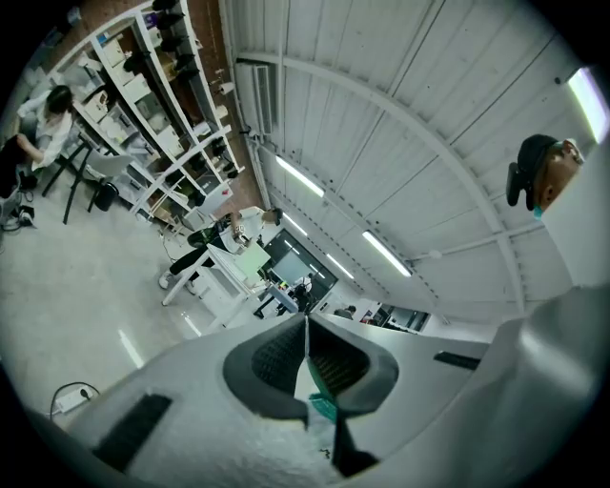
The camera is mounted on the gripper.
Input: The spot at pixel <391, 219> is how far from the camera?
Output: 2.33m
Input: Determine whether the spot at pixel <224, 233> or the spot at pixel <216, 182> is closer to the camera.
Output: the spot at pixel <224, 233>
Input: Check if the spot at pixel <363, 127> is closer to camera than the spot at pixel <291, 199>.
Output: yes
